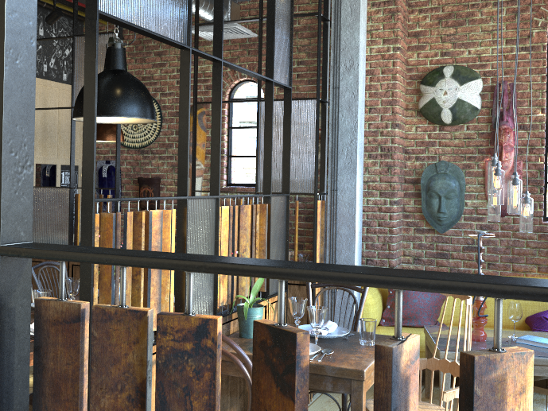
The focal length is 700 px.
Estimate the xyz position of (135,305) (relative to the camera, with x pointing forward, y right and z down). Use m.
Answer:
(2.74, -0.55, 0.40)

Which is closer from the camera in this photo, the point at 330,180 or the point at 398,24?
the point at 330,180

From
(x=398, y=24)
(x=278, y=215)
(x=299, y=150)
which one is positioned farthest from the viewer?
(x=398, y=24)

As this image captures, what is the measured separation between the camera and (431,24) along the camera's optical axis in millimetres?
6381

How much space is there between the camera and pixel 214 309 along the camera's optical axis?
3.42 meters

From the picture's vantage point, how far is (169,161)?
7308mm

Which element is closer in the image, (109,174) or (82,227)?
(82,227)

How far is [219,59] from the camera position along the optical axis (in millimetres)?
3353

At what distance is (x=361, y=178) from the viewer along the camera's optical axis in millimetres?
5225

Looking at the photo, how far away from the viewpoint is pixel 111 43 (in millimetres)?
4155

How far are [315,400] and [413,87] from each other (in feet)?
9.78

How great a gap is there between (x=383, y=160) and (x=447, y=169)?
556mm

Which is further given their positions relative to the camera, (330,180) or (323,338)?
(330,180)

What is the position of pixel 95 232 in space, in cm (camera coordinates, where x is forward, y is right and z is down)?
(244, -63, 10)

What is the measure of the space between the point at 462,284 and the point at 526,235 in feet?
19.6

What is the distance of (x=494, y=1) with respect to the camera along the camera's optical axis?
20.4 ft

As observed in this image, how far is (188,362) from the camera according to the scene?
639mm

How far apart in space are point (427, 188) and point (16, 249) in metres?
5.89

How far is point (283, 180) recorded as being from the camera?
440cm

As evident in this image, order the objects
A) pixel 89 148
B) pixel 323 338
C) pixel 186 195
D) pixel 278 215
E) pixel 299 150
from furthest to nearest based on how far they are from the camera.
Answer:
pixel 299 150, pixel 278 215, pixel 323 338, pixel 186 195, pixel 89 148

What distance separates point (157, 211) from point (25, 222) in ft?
7.07

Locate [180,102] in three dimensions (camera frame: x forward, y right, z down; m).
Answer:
(3.08, -0.42, -0.46)

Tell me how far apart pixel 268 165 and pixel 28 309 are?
337cm
